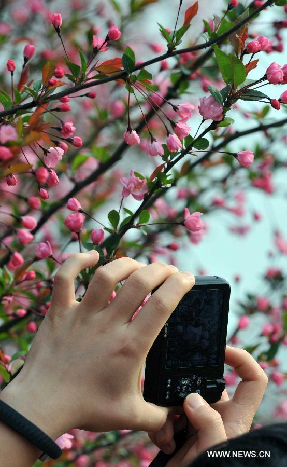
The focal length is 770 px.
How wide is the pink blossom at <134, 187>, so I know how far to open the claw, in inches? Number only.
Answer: 1
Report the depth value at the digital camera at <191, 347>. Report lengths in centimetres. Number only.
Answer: 67
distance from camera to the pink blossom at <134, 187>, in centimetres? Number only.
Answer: 71
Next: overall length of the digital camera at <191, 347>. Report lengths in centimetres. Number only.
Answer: 12
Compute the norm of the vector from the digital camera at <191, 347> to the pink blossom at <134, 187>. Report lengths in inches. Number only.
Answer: 6
